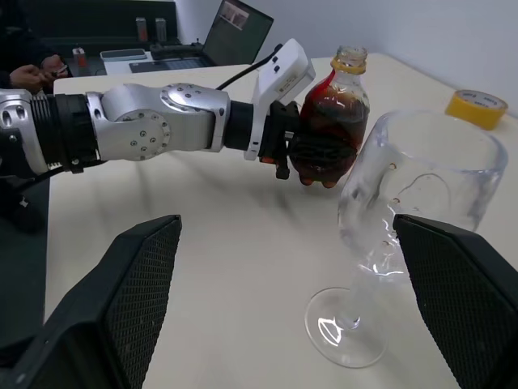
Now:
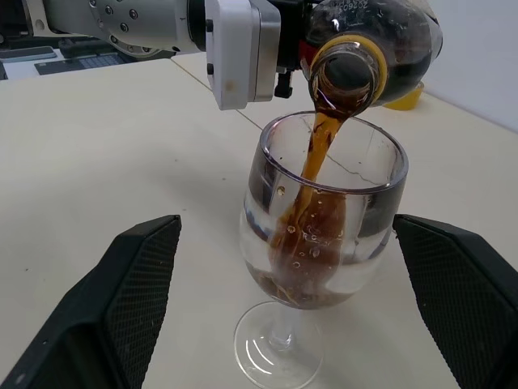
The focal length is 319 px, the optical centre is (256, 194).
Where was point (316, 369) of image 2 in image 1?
[381, 352]
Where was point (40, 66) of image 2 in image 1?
[133, 66]
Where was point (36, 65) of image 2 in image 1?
[130, 64]
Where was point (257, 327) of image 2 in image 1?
[328, 306]
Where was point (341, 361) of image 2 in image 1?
[404, 351]
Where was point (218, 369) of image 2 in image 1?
[291, 335]
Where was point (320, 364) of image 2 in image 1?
[385, 349]
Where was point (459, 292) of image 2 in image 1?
on the gripper
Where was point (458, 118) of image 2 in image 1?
out of view
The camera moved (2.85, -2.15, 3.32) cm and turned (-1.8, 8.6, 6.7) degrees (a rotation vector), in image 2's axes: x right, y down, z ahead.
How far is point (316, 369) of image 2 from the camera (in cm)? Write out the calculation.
Same point in image 1: (381, 352)
Lens distortion: small
Without the rotation = (381, 352) rotated by (1.8, -8.6, -6.7) degrees = (343, 321)
Disparity in y = 321 - 369 = -48 px
Pixels from centre = 321 - 194 = 127 px
Depth = (focal length × move down - pixels from centre × move ahead) / disparity = (319 × (-2.15) - 127 × 3.32) / (-48) = (-685.85 - 421.64) / (-48) = -1107.49 / (-48) = 23.1 cm
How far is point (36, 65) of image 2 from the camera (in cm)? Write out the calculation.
Same point in image 1: (130, 64)
Lens distortion: too large to triangulate
Depth by eye ≈ 92.1 cm
